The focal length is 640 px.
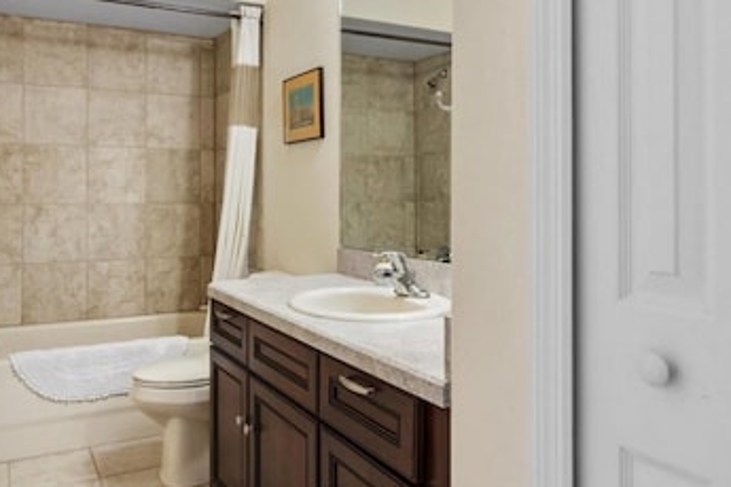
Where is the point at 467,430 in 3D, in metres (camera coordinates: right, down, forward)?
(0.17, 0.31, 1.12)

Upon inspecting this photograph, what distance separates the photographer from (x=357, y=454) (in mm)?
1445

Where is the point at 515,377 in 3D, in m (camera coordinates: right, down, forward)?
(0.23, 0.20, 1.02)

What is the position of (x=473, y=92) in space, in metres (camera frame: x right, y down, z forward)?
(0.17, -0.25, 1.07)

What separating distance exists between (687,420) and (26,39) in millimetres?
3695

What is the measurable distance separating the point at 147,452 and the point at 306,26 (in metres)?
2.07

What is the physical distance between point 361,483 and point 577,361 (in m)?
0.67

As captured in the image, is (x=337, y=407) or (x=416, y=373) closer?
(x=416, y=373)

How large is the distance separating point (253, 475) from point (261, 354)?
39 cm

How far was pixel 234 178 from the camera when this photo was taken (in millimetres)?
3045

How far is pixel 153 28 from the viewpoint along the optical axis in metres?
3.65

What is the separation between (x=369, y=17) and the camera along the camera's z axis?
7.87 feet

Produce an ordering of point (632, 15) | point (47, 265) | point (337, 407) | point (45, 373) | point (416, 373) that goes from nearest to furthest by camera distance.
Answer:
1. point (632, 15)
2. point (416, 373)
3. point (337, 407)
4. point (45, 373)
5. point (47, 265)

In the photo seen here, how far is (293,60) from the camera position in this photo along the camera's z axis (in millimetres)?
2853

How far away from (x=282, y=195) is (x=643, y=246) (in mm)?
2260

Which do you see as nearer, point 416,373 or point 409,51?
point 416,373

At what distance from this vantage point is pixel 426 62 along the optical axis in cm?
219

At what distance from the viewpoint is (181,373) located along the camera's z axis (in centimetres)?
256

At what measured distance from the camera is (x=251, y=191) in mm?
3054

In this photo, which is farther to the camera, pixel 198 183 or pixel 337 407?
pixel 198 183

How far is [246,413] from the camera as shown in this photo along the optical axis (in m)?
2.02

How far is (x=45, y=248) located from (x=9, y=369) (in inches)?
36.9

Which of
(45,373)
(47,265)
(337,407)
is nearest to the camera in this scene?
(337,407)
